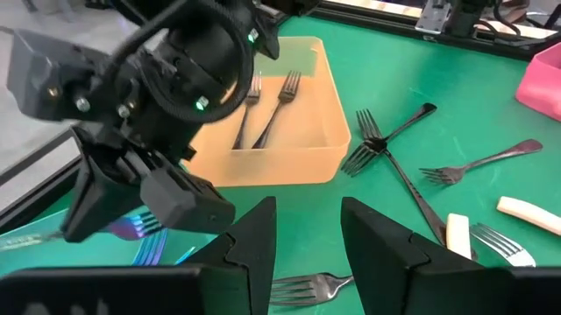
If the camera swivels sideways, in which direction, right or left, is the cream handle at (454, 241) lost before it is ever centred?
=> left
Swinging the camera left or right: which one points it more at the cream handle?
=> right
